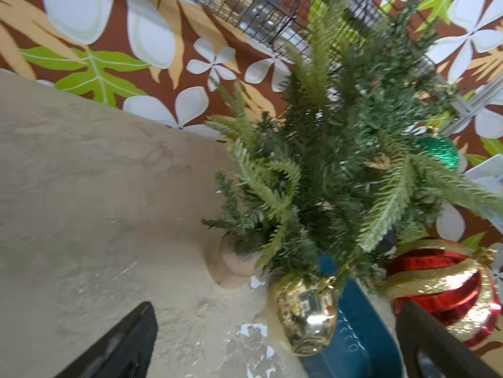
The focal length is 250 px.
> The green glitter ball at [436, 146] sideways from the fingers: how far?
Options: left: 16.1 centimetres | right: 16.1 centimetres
right: 16.1 centimetres
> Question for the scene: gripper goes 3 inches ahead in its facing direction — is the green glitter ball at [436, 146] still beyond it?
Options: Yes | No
Yes
